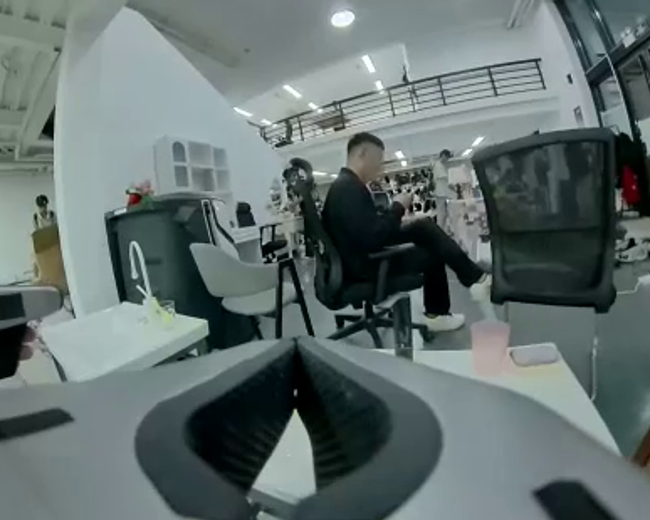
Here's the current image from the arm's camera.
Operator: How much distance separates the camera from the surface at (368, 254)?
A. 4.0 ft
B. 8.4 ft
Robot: A
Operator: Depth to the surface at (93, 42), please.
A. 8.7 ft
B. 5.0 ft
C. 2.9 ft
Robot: C
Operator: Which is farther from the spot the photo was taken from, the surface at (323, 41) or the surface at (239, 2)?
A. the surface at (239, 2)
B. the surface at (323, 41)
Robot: B
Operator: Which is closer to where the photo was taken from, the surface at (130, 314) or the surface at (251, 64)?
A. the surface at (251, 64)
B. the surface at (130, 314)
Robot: B
